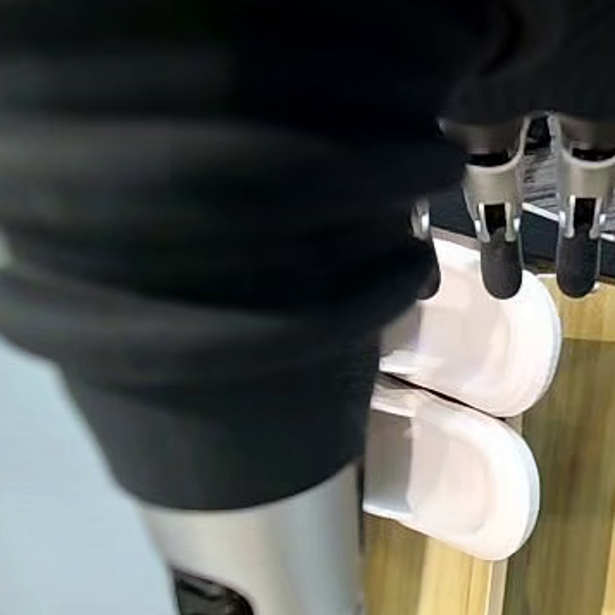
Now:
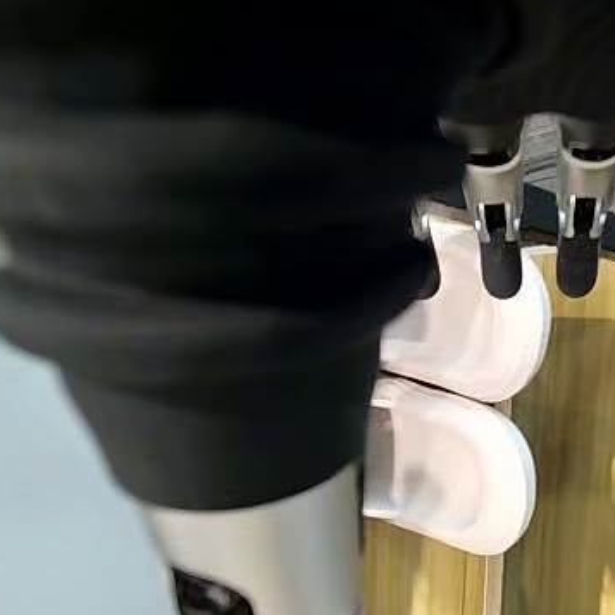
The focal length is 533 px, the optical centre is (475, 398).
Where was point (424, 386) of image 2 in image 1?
[442, 398]
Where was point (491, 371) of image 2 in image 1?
[504, 386]
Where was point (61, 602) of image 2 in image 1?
[92, 580]
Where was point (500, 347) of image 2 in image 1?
[513, 364]
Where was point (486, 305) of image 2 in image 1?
[501, 324]
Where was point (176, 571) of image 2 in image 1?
on the gripper
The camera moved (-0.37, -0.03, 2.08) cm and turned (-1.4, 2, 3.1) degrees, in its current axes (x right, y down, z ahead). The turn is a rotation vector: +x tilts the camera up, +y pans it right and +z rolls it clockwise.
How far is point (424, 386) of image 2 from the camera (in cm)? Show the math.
Same point in image 1: (442, 398)
Lens distortion: small
Corrected for the turn = (442, 398) rotated by (1.4, -2, -3.1) degrees = (423, 387)
Parallax in x = 423 - 424 = -1 px, too small to triangulate
Depth by eye ~ 33.0 cm
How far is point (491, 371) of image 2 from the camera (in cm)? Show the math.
Same point in image 1: (504, 386)
Lens distortion: small
Corrected for the turn = (504, 386) rotated by (1.4, -2, -3.1) degrees = (484, 372)
Parallax in x = 484 - 491 = -7 px, too small to triangulate
Depth by eye ~ 27.8 cm
